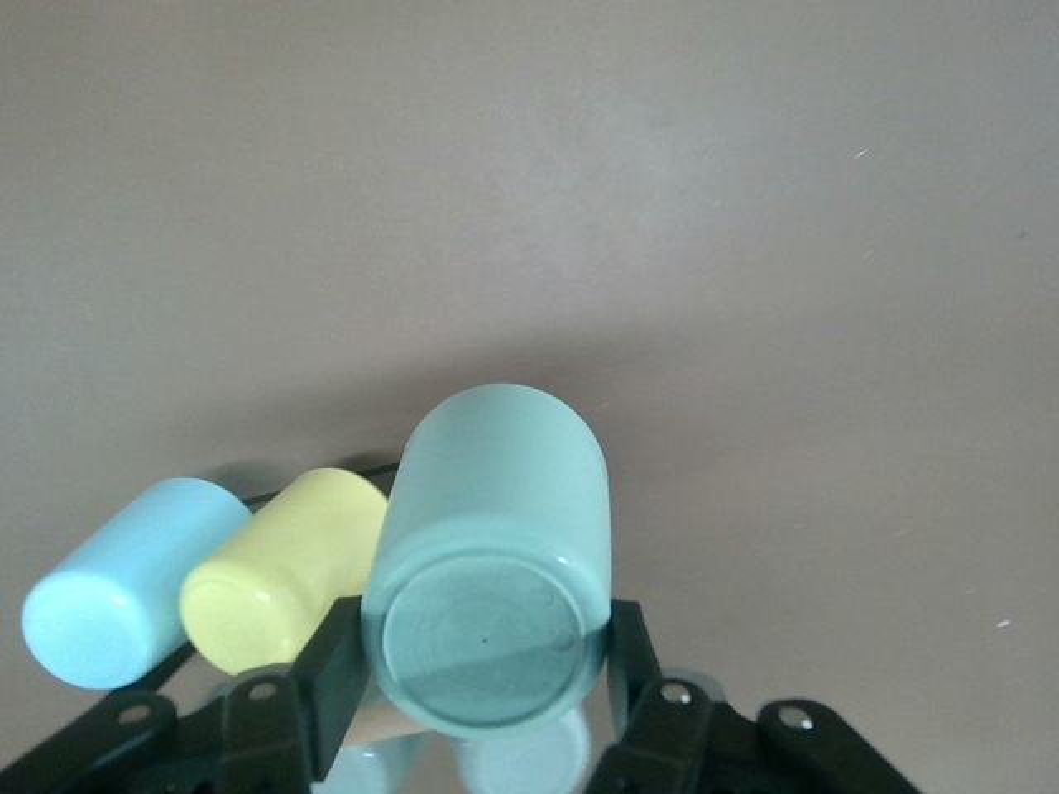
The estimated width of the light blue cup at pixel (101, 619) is 58 millimetres.
